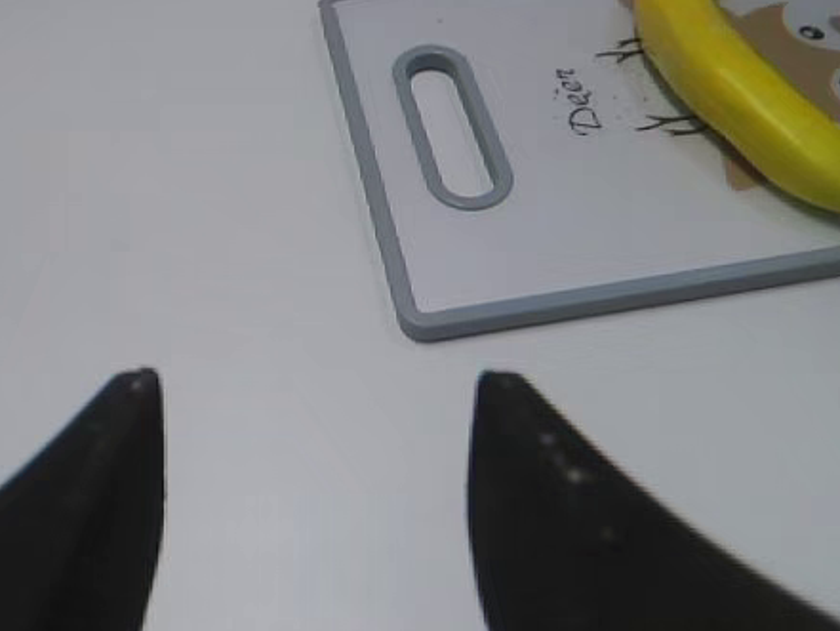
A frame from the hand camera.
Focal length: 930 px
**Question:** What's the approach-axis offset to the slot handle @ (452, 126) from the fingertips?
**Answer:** Measured along the approach axis, the fingertips are short of the slot handle @ (452, 126) by 343 millimeters.

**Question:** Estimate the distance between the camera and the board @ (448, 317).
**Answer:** The board @ (448, 317) is at a depth of 382 millimeters.

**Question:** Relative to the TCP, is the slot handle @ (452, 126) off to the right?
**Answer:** Yes

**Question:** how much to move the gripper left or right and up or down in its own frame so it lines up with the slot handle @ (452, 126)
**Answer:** In gripper coordinates, pointing the fingers straight at the slot handle @ (452, 126) calls for a shift of 72 millimeters right and 59 millimeters down.

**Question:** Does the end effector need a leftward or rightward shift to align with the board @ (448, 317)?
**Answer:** Relative to the gripper, the board @ (448, 317) is on the right.

